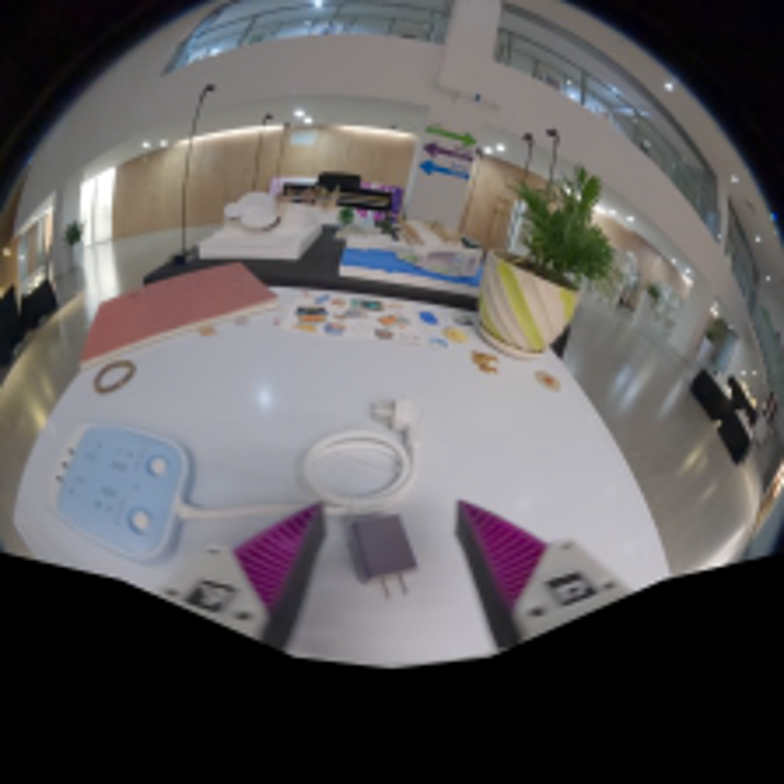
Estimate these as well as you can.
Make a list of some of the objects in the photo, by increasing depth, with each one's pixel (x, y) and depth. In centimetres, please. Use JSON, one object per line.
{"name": "potted green plant", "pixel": [526, 302], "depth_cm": 41.7}
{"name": "red notebook", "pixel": [187, 302], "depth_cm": 43.9}
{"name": "sticker sheet", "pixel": [316, 313], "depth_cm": 48.8}
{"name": "white device", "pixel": [253, 229], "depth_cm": 77.7}
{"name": "black chair", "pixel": [330, 180], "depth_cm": 305.0}

